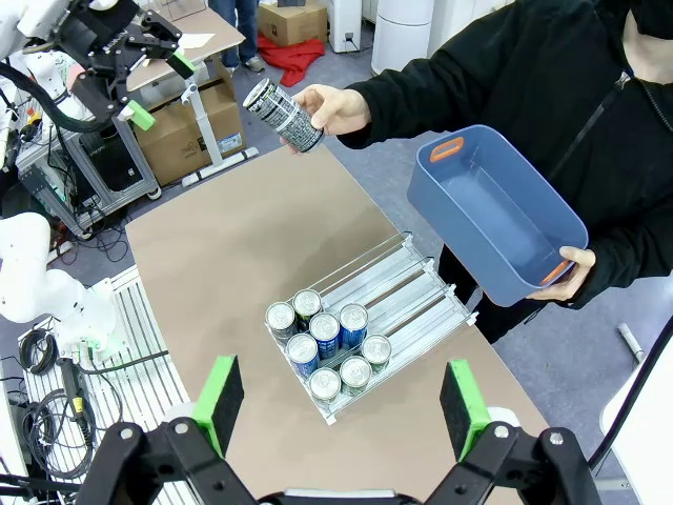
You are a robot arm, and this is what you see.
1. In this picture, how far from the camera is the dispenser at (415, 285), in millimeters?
815 mm
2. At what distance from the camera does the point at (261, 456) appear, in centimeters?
65 cm
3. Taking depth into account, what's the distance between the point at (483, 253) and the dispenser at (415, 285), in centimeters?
30 cm
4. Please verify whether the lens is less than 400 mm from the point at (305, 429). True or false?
False
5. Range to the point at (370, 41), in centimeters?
277 cm
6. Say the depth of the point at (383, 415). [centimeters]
69 cm
